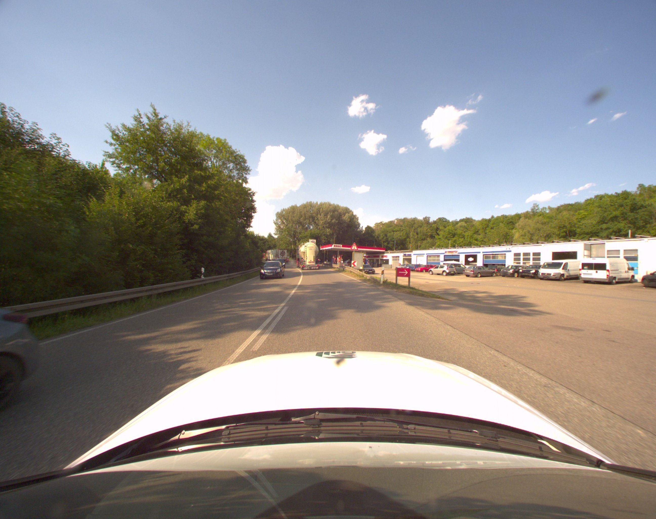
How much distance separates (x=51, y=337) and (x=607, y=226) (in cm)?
9445

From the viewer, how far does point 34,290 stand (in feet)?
9.91

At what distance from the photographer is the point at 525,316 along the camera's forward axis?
311 inches

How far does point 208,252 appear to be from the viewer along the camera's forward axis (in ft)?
62.7

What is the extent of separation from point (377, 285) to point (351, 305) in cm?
614

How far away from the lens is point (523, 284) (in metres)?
21.1

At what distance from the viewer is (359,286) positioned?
13.5 metres

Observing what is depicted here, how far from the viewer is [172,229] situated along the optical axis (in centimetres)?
1205

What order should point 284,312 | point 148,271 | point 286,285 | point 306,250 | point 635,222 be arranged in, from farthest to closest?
point 635,222
point 306,250
point 286,285
point 148,271
point 284,312

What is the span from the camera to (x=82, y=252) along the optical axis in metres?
8.48

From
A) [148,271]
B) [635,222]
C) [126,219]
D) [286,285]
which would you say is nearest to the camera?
[126,219]

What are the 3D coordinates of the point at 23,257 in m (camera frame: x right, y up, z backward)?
(-7.96, 0.00, -6.32)

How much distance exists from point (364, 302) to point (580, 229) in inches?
3893

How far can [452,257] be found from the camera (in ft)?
151

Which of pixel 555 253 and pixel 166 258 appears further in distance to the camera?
pixel 555 253

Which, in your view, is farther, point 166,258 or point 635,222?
point 635,222

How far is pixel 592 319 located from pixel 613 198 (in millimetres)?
85562

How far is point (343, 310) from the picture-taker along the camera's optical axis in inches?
286

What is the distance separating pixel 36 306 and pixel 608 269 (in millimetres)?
34133

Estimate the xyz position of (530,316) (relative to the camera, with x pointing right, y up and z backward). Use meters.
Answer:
(6.41, -1.88, -7.97)

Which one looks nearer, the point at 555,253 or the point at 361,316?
the point at 361,316

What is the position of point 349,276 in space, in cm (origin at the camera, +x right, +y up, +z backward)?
(139, -153, -2019)

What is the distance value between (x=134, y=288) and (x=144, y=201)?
4.25 meters
